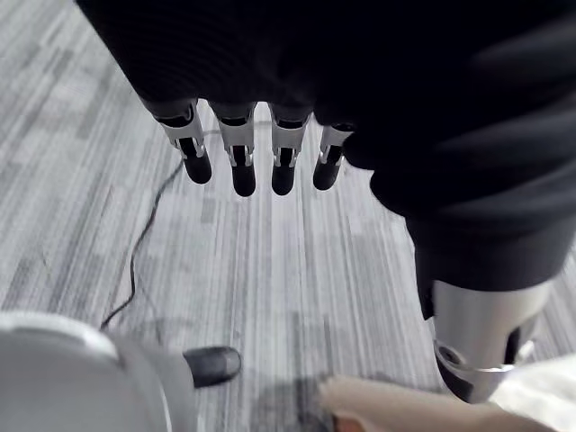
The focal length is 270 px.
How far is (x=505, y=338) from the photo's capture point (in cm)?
9.7

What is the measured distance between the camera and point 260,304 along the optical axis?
0.596m

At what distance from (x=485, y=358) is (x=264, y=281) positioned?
1.765 ft

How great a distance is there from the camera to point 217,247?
634 mm

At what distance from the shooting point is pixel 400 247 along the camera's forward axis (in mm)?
742

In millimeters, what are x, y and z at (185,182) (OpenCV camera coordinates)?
(-276, -107, 686)

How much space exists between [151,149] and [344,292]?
609 millimetres

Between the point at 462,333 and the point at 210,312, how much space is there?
0.544 meters

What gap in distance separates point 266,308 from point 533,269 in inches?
22.27

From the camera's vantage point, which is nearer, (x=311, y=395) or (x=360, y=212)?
(x=311, y=395)

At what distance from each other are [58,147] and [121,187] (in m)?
0.187

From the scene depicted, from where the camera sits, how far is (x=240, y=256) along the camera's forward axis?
2.081 ft

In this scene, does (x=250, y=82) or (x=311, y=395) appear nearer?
(x=250, y=82)

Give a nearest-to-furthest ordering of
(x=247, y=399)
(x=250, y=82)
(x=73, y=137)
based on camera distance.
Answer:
1. (x=250, y=82)
2. (x=247, y=399)
3. (x=73, y=137)

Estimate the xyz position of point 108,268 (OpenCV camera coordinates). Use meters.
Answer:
(-0.384, 0.090, 0.561)

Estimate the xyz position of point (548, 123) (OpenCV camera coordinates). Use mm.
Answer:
(44, -17, 47)

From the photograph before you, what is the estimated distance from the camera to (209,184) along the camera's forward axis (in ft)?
2.292

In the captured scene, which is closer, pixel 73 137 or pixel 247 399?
pixel 247 399

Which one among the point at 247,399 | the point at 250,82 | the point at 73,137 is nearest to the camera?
the point at 250,82

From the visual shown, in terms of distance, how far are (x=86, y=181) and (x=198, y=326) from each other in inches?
16.87

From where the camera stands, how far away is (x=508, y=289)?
7.7 cm

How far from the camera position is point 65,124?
68.3 cm

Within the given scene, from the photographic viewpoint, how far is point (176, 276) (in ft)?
1.919
